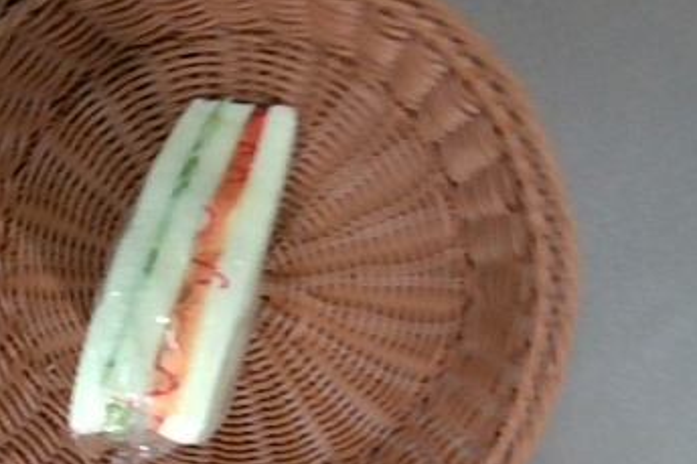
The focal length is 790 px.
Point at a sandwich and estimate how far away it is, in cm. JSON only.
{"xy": [187, 272], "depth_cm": 28.9}
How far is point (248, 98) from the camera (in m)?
0.345
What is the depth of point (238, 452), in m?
0.389
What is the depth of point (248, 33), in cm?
33.8
